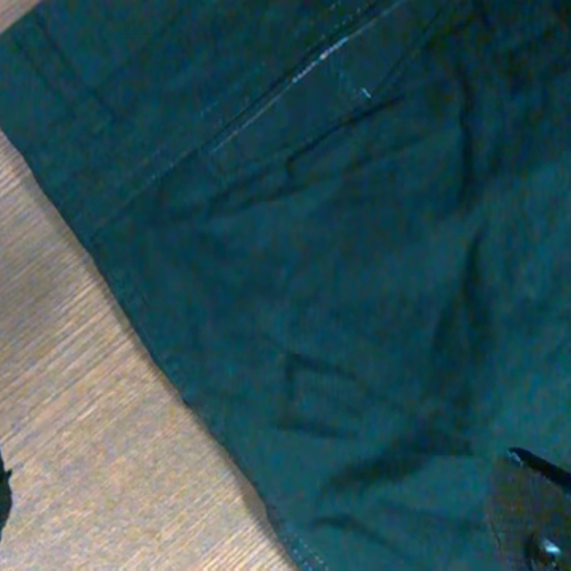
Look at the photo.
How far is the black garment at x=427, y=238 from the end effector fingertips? ~17.2 cm
